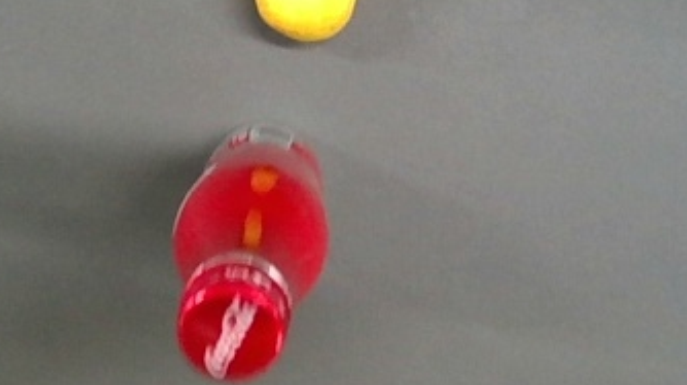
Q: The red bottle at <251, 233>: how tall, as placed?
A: Approximately 17.5 cm.
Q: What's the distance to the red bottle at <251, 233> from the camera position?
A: Approximately 21.7 cm.
